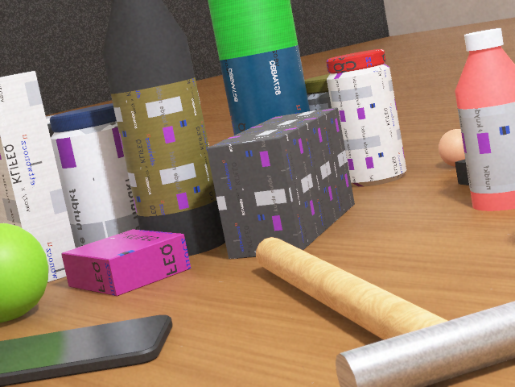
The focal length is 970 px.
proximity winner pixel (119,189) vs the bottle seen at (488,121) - the bottle seen at (488,121)
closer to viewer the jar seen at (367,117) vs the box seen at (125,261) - the box
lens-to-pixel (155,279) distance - 78 cm
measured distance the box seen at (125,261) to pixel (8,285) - 9 cm
